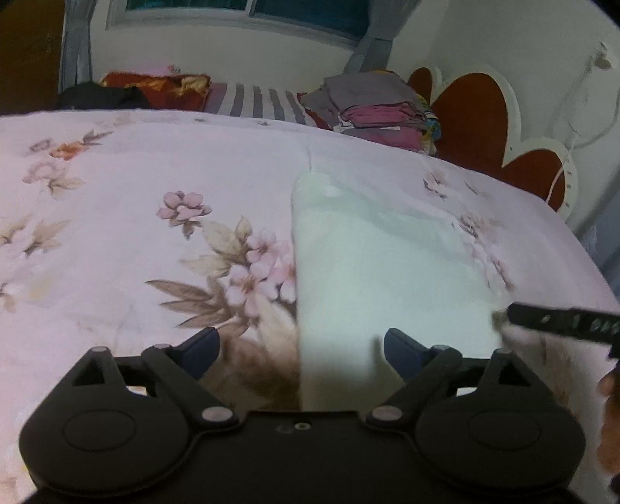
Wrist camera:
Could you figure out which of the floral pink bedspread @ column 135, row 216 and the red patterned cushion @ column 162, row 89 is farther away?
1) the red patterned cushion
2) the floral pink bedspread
1
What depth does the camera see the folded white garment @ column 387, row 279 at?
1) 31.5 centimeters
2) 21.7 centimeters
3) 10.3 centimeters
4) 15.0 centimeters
2
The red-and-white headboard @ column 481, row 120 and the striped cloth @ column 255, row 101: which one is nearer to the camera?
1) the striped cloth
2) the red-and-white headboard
2
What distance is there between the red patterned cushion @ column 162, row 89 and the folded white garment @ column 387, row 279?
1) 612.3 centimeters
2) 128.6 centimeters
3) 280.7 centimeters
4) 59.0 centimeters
2
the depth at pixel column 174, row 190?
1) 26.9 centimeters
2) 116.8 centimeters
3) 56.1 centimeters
1
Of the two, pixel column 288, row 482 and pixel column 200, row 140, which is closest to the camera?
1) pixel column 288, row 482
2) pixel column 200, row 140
1
